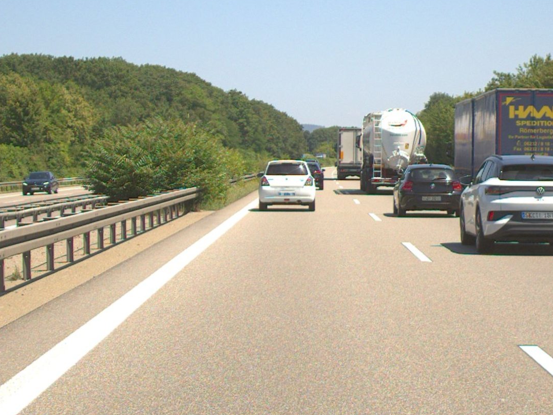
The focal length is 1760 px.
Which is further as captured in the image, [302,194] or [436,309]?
[302,194]

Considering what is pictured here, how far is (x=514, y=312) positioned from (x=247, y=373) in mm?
5650

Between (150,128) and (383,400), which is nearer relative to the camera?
(383,400)

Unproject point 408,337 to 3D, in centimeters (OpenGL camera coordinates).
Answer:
(113, -110, -1497)

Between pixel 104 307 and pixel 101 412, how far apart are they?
7310mm

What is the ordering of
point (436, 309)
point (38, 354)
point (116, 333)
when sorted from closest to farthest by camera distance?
point (38, 354)
point (116, 333)
point (436, 309)

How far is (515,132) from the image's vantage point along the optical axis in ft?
193

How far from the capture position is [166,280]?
2144cm

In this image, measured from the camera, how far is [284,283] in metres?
21.4

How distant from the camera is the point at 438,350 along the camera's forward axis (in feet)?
46.1

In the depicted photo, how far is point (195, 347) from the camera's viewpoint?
1420 cm

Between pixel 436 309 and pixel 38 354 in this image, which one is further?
pixel 436 309

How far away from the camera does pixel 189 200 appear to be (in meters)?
42.0

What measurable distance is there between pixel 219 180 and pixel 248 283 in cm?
2982

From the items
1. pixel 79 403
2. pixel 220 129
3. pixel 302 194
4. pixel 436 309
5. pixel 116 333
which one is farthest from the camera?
pixel 220 129

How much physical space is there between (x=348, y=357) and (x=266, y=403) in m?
2.58

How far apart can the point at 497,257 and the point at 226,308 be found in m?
10.1

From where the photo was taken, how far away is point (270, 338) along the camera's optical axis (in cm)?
1487

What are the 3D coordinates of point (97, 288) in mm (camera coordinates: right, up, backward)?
(-2079, -935, -20520)

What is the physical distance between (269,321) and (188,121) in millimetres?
34968

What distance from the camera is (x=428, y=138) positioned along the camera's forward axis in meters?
76.5

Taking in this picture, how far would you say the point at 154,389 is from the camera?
1166 cm

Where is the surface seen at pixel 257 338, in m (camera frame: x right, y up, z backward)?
(-0.16, -1.10, -14.89)
